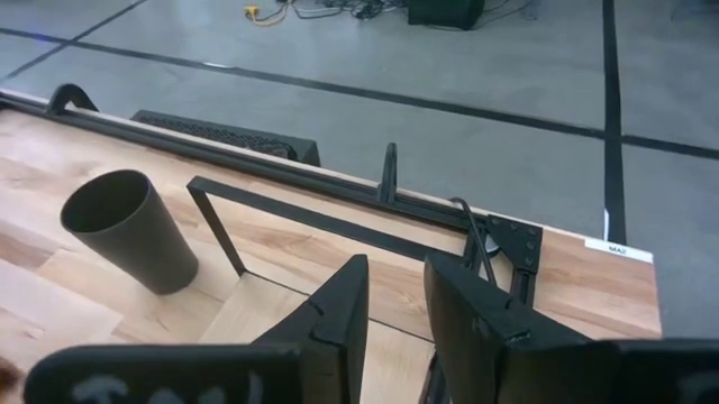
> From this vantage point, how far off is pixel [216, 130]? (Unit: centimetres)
101.8 centimetres
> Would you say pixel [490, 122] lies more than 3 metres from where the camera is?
No
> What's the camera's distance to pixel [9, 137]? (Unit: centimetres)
61.0 centimetres
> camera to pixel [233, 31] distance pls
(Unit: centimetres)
273.9 centimetres
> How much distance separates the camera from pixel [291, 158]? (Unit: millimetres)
923 millimetres
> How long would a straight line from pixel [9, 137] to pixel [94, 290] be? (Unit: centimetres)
40.7 centimetres
